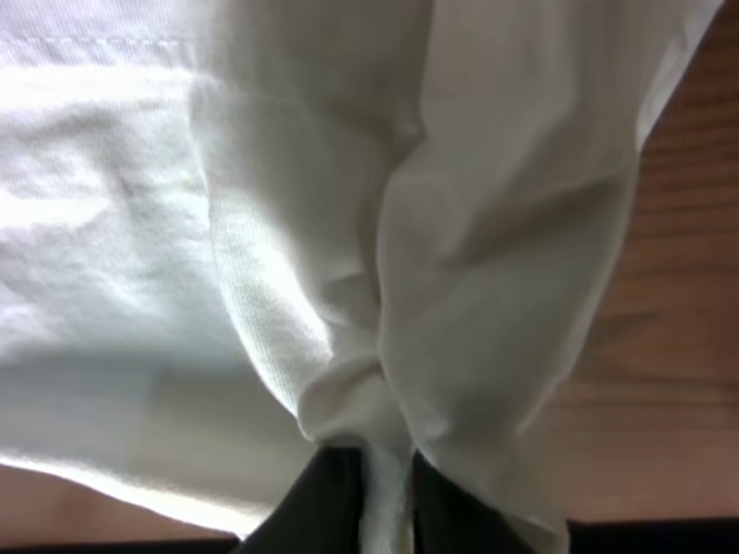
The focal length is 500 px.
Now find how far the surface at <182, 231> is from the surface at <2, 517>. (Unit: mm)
281mm.
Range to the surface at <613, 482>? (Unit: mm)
242mm.
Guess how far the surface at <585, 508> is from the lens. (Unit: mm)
268mm.
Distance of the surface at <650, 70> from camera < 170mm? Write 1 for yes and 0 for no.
1
